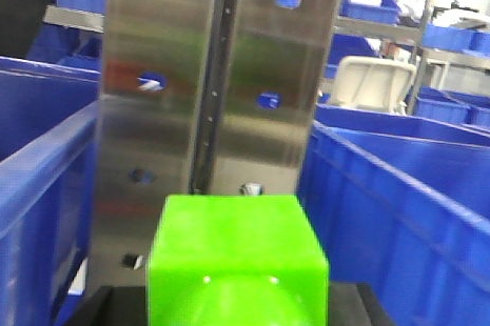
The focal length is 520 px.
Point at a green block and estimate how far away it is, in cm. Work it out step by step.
Position in the image: (238, 267)
Endpoints: (148, 322), (326, 319)
Apparent span = sqrt((326 - 148)**2 + (322 - 319)**2) = 178 px
Real span ~ 3.1 cm
Depth = focal length * real span / apparent span = 520 * 3.1 / 178 = 9.1 cm
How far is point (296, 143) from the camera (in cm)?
27.0
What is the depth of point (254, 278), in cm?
9.1
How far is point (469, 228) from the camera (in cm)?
29.3
